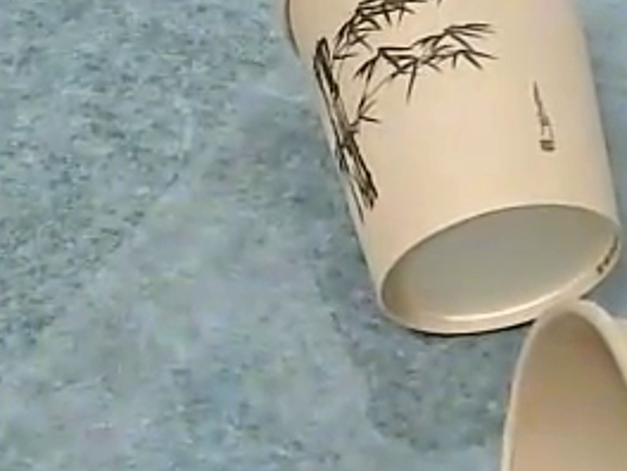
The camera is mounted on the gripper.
1. Looking at this photo, what's the depth of the spot at pixel <594, 250>?
Maybe 23.9 cm.
2. depth from camera for the spot at pixel <390, 327>
The spot at pixel <390, 327> sits about 26.1 cm away.
3. Find the distance between the spot at pixel <540, 369> and the camera.
The camera is 21.4 cm from the spot at pixel <540, 369>.
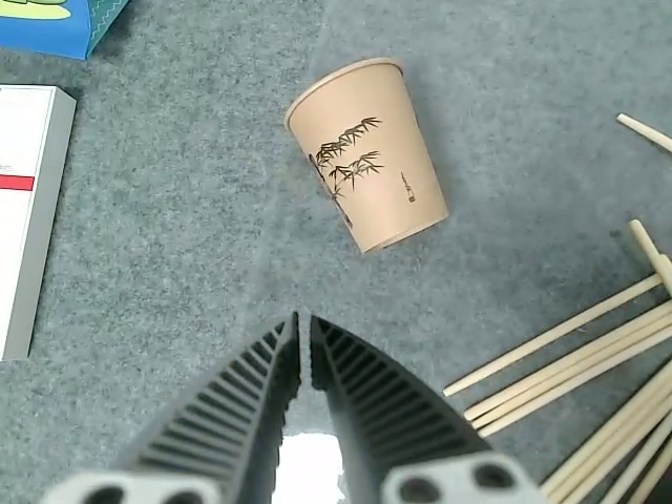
4. Looking at this photo, what's the depth of the spot at pixel <390, 120>?
Maybe 24.3 cm.
5. depth from camera for the white box at <26, 210>
The white box at <26, 210> sits about 31.3 cm away.
6. Find the distance between the spot at pixel <166, 373> and the camera.
The camera is 30.2 cm from the spot at pixel <166, 373>.
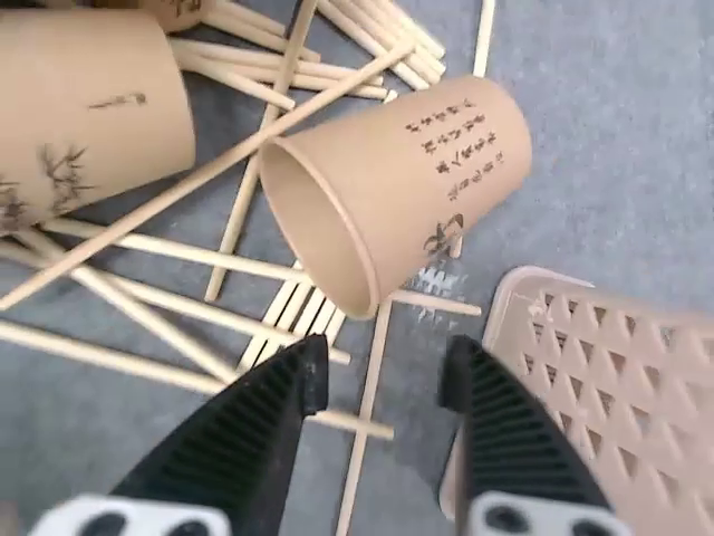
7. Looking at this photo, what's the depth of the basket at <602, 367>?
Maybe 19.8 cm.
8. depth from camera for the table at <626, 133>
The table at <626, 133> sits about 28.2 cm away.
9. Find the distance between the spot at pixel <247, 216> and the camera.
The camera is 21.8 cm from the spot at pixel <247, 216>.
